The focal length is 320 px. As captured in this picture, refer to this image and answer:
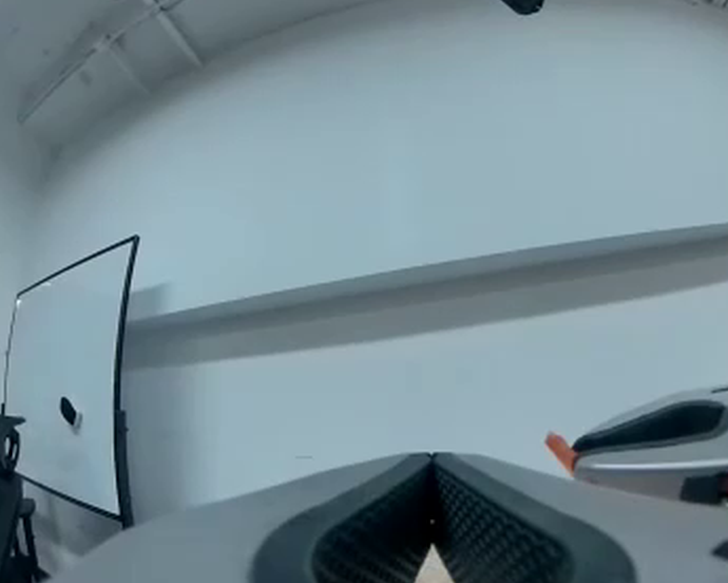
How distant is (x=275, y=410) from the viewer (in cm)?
100.9

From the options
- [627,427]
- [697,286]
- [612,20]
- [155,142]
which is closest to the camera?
[627,427]

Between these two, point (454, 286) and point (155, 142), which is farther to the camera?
point (155, 142)

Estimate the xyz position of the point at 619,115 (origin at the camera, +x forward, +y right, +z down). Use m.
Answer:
(0.774, 0.831, -0.610)

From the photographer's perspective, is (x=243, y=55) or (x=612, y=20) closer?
(x=612, y=20)

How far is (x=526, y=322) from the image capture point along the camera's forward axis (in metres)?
0.82

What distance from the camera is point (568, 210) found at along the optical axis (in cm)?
74.0

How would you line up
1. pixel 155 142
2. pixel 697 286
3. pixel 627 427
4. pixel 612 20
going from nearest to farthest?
1. pixel 627 427
2. pixel 697 286
3. pixel 612 20
4. pixel 155 142

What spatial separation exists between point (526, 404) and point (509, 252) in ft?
1.38

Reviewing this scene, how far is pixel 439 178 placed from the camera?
891 mm

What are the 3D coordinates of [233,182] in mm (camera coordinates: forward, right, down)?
(1161, -500, -404)

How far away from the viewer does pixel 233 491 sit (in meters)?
0.99

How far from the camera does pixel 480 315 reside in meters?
0.87

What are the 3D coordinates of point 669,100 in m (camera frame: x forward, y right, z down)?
(0.730, 1.083, -0.725)

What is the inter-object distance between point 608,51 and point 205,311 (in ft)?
6.03

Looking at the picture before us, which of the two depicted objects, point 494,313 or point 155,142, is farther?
point 155,142

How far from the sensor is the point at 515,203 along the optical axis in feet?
2.61

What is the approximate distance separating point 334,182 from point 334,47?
820mm

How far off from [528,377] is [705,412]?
0.73m

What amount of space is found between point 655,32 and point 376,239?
1.64 metres

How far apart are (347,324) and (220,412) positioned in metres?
0.57

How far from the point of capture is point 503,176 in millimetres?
830

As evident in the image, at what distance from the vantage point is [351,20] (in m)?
1.33
